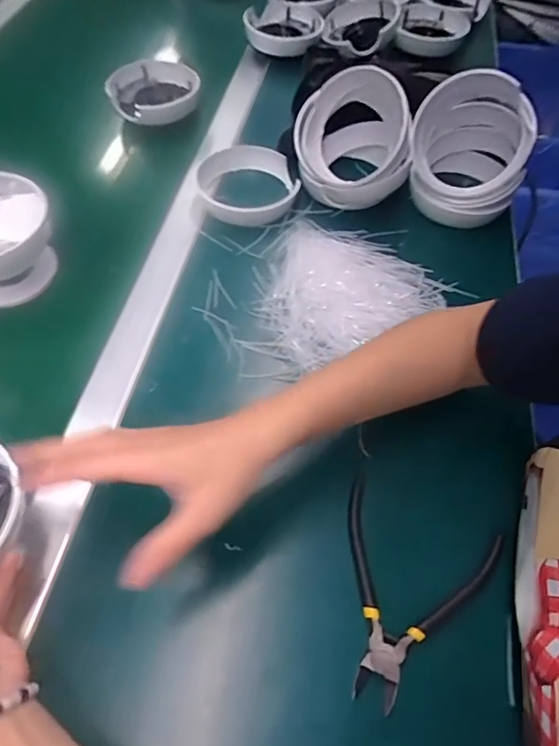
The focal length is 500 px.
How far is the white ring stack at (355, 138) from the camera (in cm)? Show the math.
Edges: (354, 66), (354, 210)
Real span ≈ 16.3 cm
Apparent span = 210 - 66 = 144 px
Depth = focal length · real span / apparent span = 500 · 16.3 / 144 = 56.6 cm
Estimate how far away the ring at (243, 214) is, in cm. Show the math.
Edges: (196, 185), (301, 185)
Real span ≈ 12.1 cm
Apparent span = 301 - 196 = 105 px
Depth = focal length · real span / apparent span = 500 · 12.1 / 105 = 57.6 cm
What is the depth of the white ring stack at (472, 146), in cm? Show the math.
Edges: (472, 69), (472, 228)
Real span ≈ 17.5 cm
Apparent span = 228 - 69 = 159 px
Depth = focal length · real span / apparent span = 500 · 17.5 / 159 = 55.0 cm
